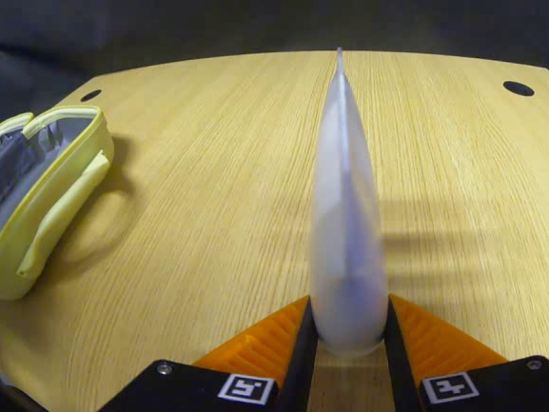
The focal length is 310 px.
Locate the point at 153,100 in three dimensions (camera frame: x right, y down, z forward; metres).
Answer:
(-0.210, -0.187, 0.453)

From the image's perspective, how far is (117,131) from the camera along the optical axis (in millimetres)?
401

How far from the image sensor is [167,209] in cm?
28.0

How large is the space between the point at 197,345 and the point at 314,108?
1.051ft

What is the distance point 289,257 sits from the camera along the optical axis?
223mm

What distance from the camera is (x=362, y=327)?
112 millimetres

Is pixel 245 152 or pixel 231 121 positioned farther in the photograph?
pixel 231 121

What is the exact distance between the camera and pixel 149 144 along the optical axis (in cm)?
36.5

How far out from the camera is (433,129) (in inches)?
11.68

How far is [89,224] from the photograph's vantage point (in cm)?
28.2

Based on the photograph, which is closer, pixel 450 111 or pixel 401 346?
pixel 401 346

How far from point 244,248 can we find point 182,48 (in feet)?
1.69

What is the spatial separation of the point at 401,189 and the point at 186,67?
0.50 meters

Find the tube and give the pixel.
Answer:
(346,236)

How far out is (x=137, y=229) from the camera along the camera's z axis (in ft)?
0.88

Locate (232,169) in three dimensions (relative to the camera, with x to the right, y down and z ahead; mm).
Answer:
(-43, -40, 305)

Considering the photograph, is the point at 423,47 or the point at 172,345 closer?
the point at 172,345

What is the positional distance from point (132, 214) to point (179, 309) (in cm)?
12.6
